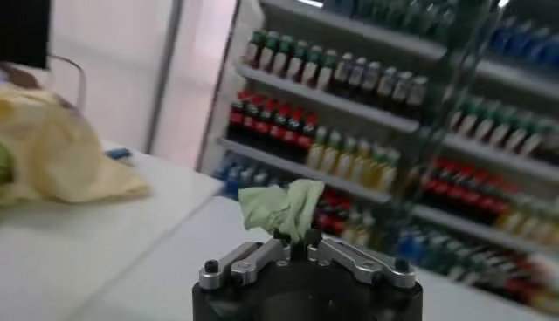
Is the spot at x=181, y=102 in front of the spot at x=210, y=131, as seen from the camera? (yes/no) No
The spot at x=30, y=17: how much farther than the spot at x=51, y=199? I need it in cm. 47.1 cm
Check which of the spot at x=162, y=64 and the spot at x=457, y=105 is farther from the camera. The spot at x=162, y=64
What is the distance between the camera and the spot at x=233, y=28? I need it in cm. 118.6 cm
